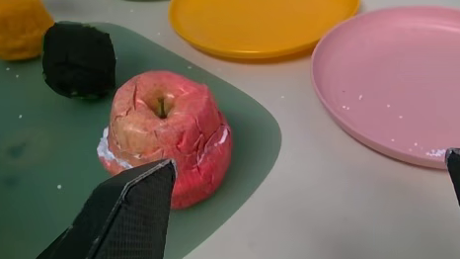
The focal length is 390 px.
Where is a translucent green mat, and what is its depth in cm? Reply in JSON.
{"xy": [22, 175], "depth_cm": 27.2}
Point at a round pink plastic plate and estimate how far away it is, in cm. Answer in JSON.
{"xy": [447, 81], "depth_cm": 31.6}
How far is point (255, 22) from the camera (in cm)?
40.3
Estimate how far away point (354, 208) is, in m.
0.242
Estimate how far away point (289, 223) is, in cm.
23.7
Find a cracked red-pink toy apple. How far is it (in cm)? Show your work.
Position in the image: (165, 146)
Edge pixels: (109, 114), (229, 163)
Size in the image = sqrt((229 - 109)**2 + (163 - 114)**2) = 130 px
Physical size ~ 7.2 cm
Distance = focal length * physical size / size in the image = 390 * 7.2 / 130 = 21.6 cm
